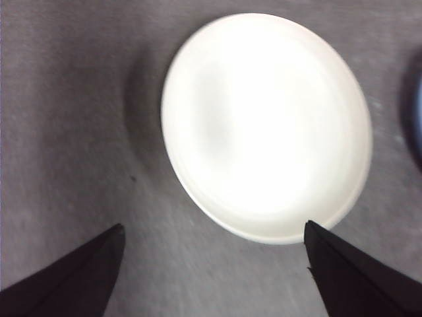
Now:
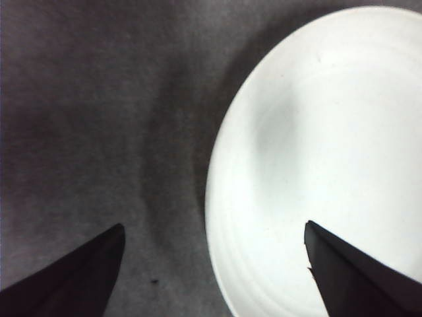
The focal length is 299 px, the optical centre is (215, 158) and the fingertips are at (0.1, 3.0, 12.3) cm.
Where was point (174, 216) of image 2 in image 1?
[145, 138]
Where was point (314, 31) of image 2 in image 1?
[229, 23]
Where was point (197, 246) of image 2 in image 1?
[160, 158]
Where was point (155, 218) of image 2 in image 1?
[133, 138]
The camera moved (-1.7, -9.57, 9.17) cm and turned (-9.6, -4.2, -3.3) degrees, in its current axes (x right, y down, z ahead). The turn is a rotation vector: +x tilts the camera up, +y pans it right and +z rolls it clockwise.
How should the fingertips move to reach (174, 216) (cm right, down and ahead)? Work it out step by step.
Match in image 1: (145, 138)
Lens distortion: small
With the camera's turn undone = (145, 138) rotated by (9.6, 4.2, 3.3) degrees = (169, 84)
Shift in y = 84 − 216 = -132 px
Pixels from centre = 84 − 158 = -74 px
Depth = (focal length × move down − pixels from centre × move ahead) ÷ shift = (299 × (-9.57) − (-74) × 9.17) ÷ (-132) = (-2861.43 − (-678.58)) ÷ (-132) = -2182.85 ÷ (-132) = 16.5 cm
Right of the camera = (x − centre x) × depth ÷ focal length = (174 − 215) × 16.5 ÷ 299 = -2.3 cm
Down from the camera = (y − centre y) × depth ÷ focal length = (216 − 158) × 16.5 ÷ 299 = 3.2 cm
From the fingertips = (right, down, depth) − fingertips = (-2.3, 3.2, 16.5) − (0.1, 3.0, 12.3) = (-2.4, 0.2, 4.2) cm
Between the fingers? no
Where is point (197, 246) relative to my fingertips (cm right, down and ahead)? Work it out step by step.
Match in image 1: (160, 158)
Lens distortion: small
With the camera's turn undone = (160, 158) rotated by (9.6, 4.2, 3.3) degrees = (183, 105)
Shift in y = 105 − 246 = -141 px
Pixels from centre = 105 − 158 = -53 px
Depth = (focal length × move down − pixels from centre × move ahead) ÷ shift = (299 × (-9.57) − (-53) × 9.17) ÷ (-141) = (-2861.43 − (-486.01)) ÷ (-141) = -2375.42 ÷ (-141) = 16.8 cm
Right of the camera = (x − centre x) × depth ÷ focal length = (197 − 215) × 16.8 ÷ 299 = -1.0 cm
Down from the camera = (y − centre y) × depth ÷ focal length = (246 − 158) × 16.8 ÷ 299 = 4.9 cm
From the fingertips = (right, down, depth) − fingertips = (-1.0, 4.9, 16.8) − (0.1, 3.0, 12.3) = (-1.1, 1.9, 4.5) cm
Between the fingers? no
